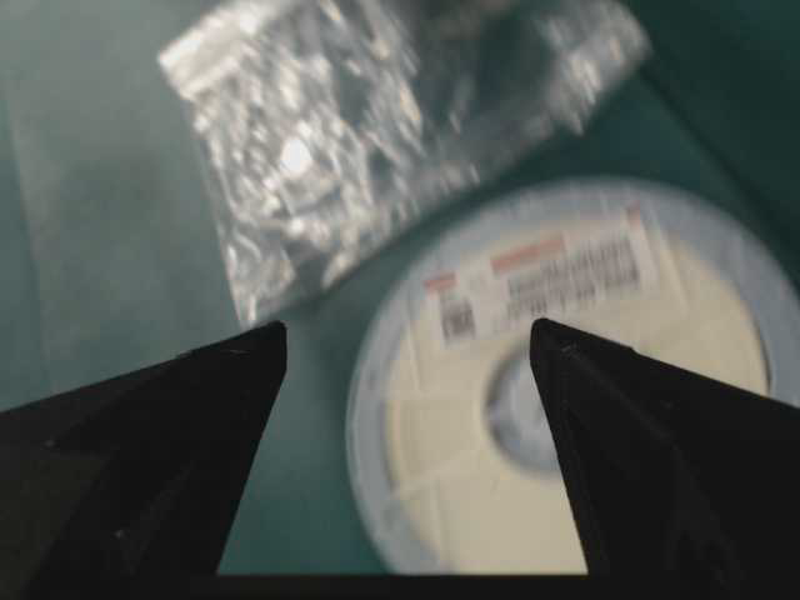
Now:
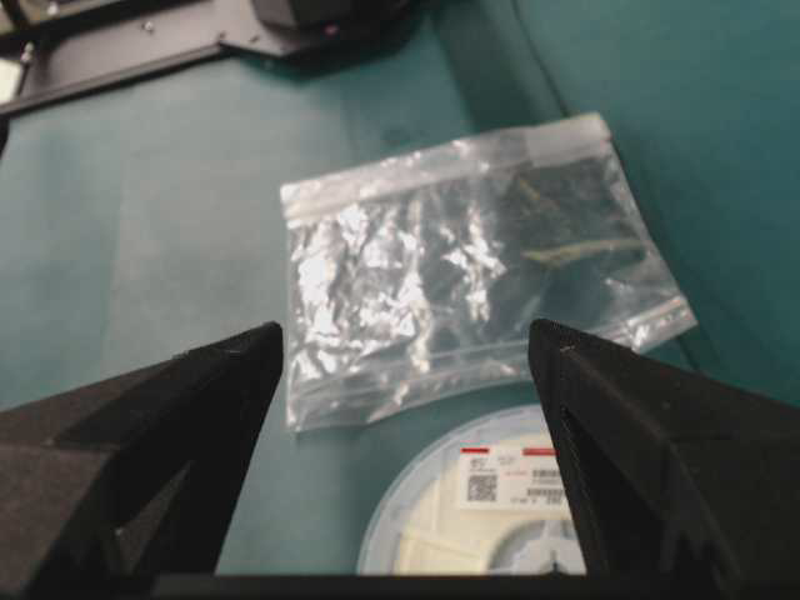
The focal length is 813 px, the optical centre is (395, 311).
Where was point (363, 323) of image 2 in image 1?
[288, 179]
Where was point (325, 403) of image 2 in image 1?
[272, 280]
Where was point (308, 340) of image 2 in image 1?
[235, 219]
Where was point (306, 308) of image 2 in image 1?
[225, 184]
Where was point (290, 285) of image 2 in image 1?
[203, 166]
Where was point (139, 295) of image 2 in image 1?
[57, 231]
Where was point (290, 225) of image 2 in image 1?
[183, 93]
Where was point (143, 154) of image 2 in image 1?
[16, 73]
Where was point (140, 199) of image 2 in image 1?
[28, 124]
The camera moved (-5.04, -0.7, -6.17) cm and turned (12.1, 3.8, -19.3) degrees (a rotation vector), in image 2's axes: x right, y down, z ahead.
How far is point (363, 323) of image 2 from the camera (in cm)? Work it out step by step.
Same point in image 1: (288, 179)
Lens distortion: small
Without the rotation = (288, 179) rotated by (-12.1, -3.8, 19.3) degrees = (257, 312)
Disparity in x = 257 − 363 = -106 px
Pixels from centre = 257 − 395 = -138 px
Depth = (focal length × move right − pixels from centre × move ahead) / disparity = (813 × (-5.04) − (-138) × (-6.17)) / (-106) = (-4097.52 − 851.46) / (-106) = -4948.98 / (-106) = 46.7 cm
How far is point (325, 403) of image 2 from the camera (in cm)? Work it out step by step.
Same point in image 1: (272, 280)
Lens distortion: small
Without the rotation = (272, 280) rotated by (-12.1, -3.8, 19.3) degrees = (204, 401)
Disparity in x = 204 − 325 = -121 px
Pixels from centre = 204 − 395 = -191 px
Depth = (focal length × move right − pixels from centre × move ahead) / disparity = (813 × (-5.04) − (-191) × (-6.17)) / (-121) = (-4097.52 − 1178.47) / (-121) = -5275.99 / (-121) = 43.6 cm
